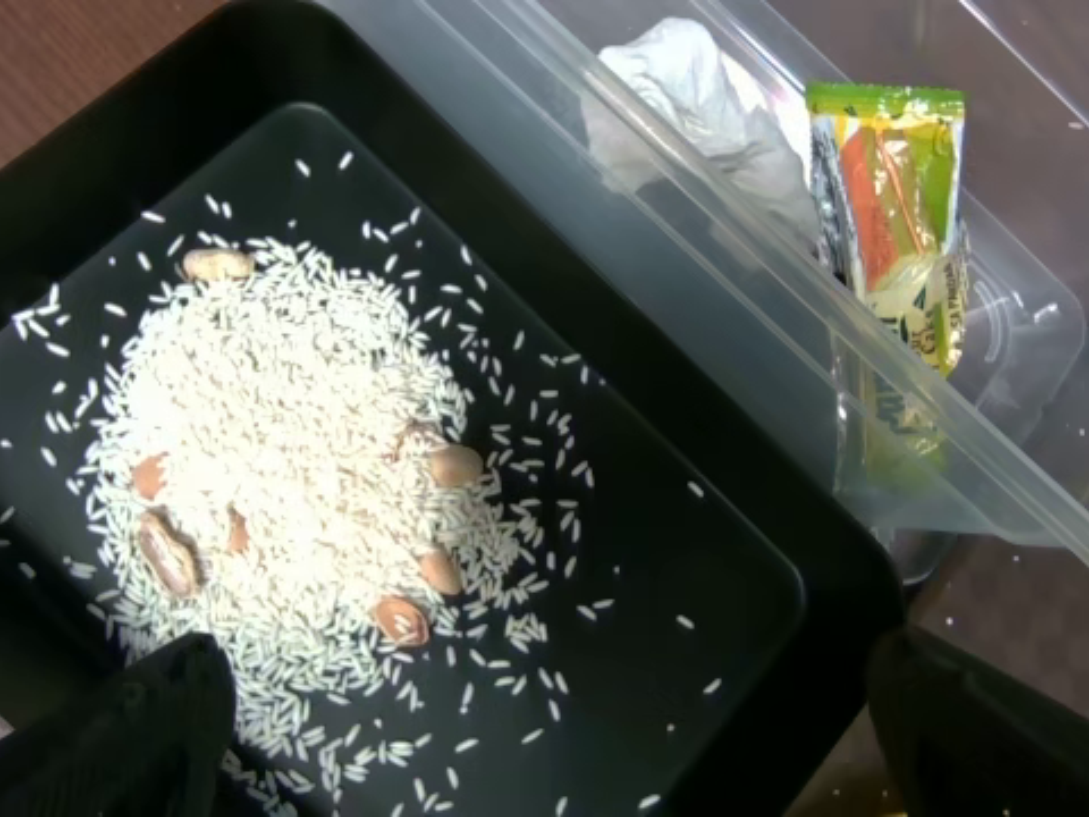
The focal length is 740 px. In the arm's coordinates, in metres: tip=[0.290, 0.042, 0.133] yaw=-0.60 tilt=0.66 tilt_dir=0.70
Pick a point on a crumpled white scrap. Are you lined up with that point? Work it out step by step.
Crumpled white scrap: at (686, 91)
Going straight down, the gripper lands at: (452, 595)
Error right in the picture ≈ 0.066 m
Error up in the picture ≈ 0.157 m
Picture right, in the arm's axes = (cos(yaw), sin(yaw)) = (cos(-0.60), sin(-0.60)) = (0.825, -0.565)
Picture up, in the arm's axes = (-sin(yaw), cos(yaw)) = (0.565, 0.825)
Move = error right × picture right + error up × picture up = 0.066 × (0.825, -0.565) + 0.157 × (0.565, 0.825) = (0.143, 0.092) m
New position = tip + move = (0.290, 0.042) + (0.143, 0.092) = (0.433, 0.134) m
Length of the move = √(0.143² + 0.092²) = 0.170 m
Lined up (within 0.02 m)? 0.170 ≥ 0.02, so no
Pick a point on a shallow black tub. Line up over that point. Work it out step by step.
Shallow black tub: at (722, 613)
Going straight down, the gripper lands at: (452, 595)
Error right in the picture ≈ 0.089 m
Error up in the picture ≈ -0.007 m
Picture right, in the arm's axes = (cos(yaw), sin(yaw)) = (cos(-0.60), sin(-0.60)) = (0.825, -0.565)
Picture up, in the arm's axes = (-sin(yaw), cos(yaw)) = (0.565, 0.825)
Move = error right × picture right + error up × picture up = 0.089 × (0.825, -0.565) + (-0.007) × (0.565, 0.825) = (0.069, -0.056) m
New position = tip + move = (0.290, 0.042) + (0.069, -0.056) = (0.359, -0.014) m
Length of the move = √(0.069² + (-0.056)²) = 0.089 m
Lined up to begin with (within 0.02 m)? 0.089 ≥ 0.02, so no
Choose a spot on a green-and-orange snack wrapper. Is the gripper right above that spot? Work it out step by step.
Green-and-orange snack wrapper: at (890, 205)
Going straight down, the gripper lands at: (452, 595)
Error right in the picture ≈ 0.139 m
Error up in the picture ≈ 0.128 m
Picture right, in the arm's axes = (cos(yaw), sin(yaw)) = (cos(-0.60), sin(-0.60)) = (0.825, -0.565)
Picture up, in the arm's axes = (-sin(yaw), cos(yaw)) = (0.565, 0.825)
Move = error right × picture right + error up × picture up = 0.139 × (0.825, -0.565) + 0.128 × (0.565, 0.825) = (0.187, 0.027) m
New position = tip + move = (0.290, 0.042) + (0.187, 0.027) = (0.477, 0.069) m
Length of the move = √(0.187² + 0.027²) = 0.189 m
Lined up (within 0.02 m)? 0.189 ≥ 0.02, so no
